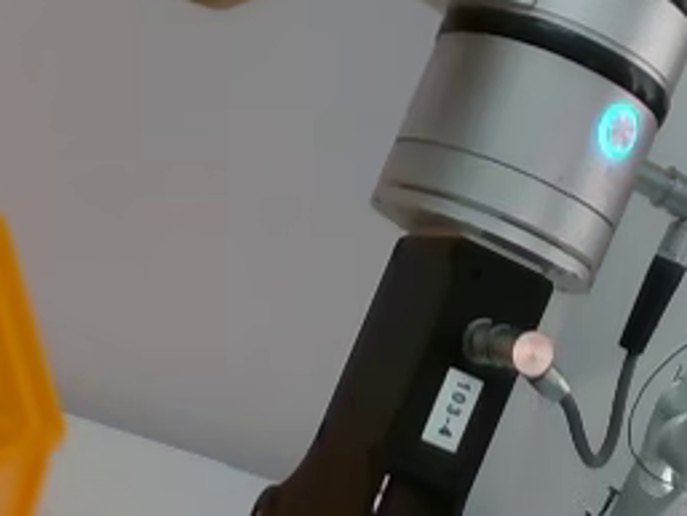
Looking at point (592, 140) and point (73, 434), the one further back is point (73, 434).
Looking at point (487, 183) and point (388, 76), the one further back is point (388, 76).
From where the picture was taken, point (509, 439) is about 79.9cm away.
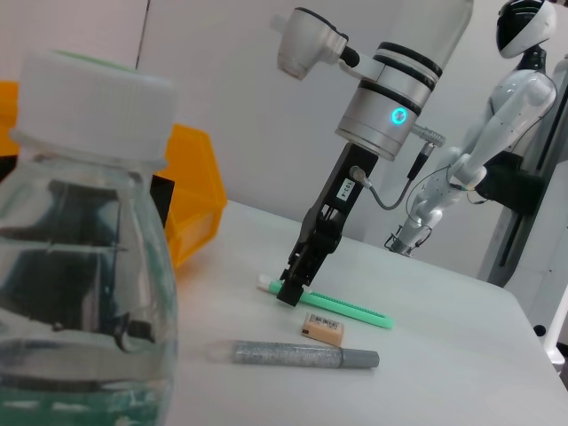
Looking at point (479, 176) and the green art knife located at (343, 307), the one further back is point (479, 176).
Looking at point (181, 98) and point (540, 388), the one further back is point (181, 98).
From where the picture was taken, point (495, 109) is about 183.5cm away.
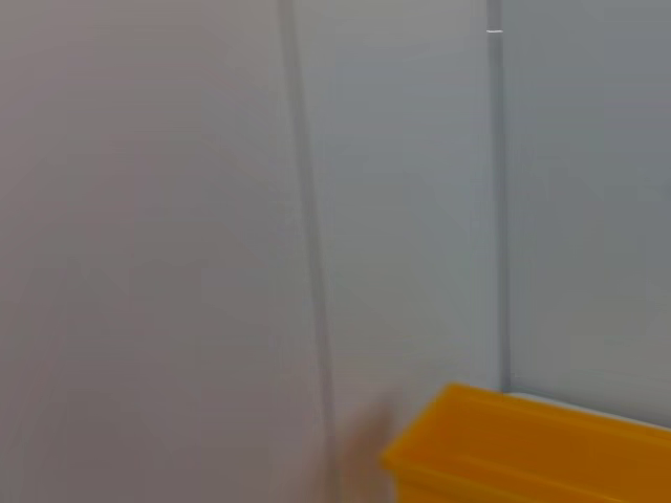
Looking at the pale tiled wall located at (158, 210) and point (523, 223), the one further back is point (523, 223).
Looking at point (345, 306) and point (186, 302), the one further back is point (345, 306).
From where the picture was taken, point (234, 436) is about 45.2cm away.
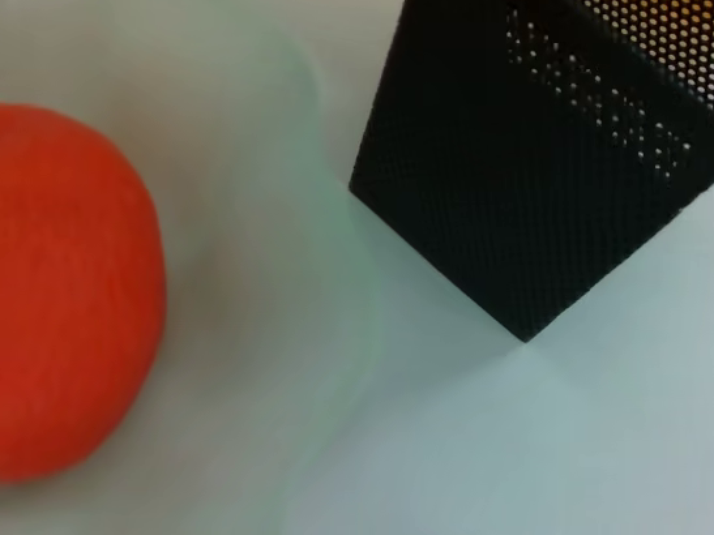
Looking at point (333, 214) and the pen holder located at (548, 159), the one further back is point (333, 214).
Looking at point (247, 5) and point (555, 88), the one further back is point (247, 5).
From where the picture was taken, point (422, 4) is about 16.5cm away.
